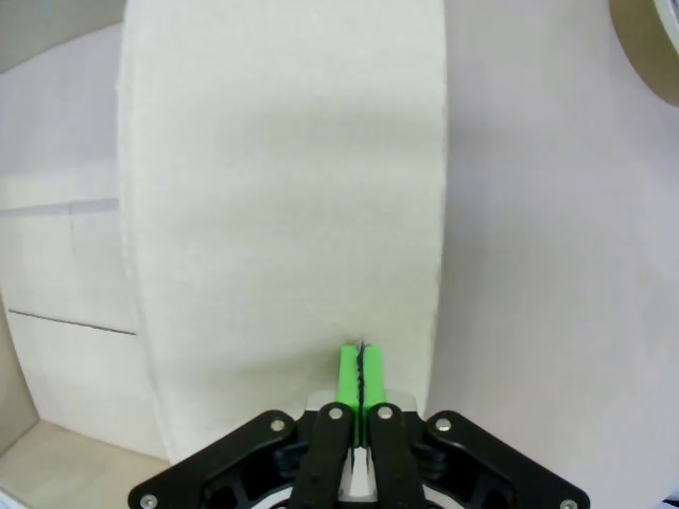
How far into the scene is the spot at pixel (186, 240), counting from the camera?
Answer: 11.4 cm from the camera.
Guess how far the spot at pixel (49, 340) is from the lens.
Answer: Depth: 25.3 cm.
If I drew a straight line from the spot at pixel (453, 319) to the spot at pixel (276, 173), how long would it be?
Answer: roughly 14.8 cm
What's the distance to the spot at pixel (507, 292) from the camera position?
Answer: 21.1 cm or so.
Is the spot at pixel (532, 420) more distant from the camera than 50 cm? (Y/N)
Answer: N
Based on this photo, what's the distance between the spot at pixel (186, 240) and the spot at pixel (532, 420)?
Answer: Just about 25.1 cm.
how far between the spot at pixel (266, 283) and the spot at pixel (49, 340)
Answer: It comes to 26.6 cm.
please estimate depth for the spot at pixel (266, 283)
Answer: About 12.6 cm.
